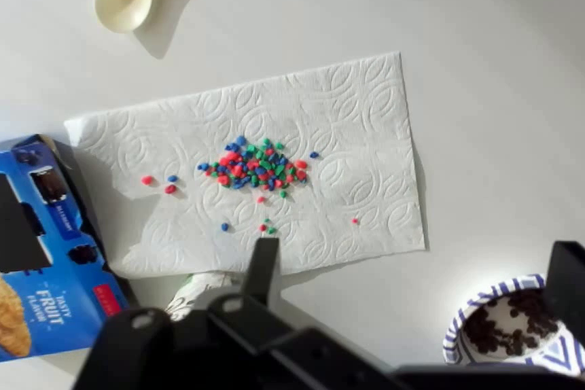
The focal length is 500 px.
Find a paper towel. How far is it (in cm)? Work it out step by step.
Location: (355, 107)
Edges: (95, 210), (414, 150)
Size in pixels = √((414 - 95)² + (210 - 150)²) = 325 px
True size ≈ 28.6 cm
Depth = focal length · true size / size in pixels = 500 · 28.6 / 325 = 44.0 cm
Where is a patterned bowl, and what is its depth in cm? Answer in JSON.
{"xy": [560, 352], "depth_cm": 49.6}
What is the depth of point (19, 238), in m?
0.419
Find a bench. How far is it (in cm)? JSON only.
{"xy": [526, 128], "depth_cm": 41.1}
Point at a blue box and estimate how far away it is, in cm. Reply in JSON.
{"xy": [60, 277], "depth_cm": 43.6}
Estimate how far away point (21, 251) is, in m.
0.424
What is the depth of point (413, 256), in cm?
47.1
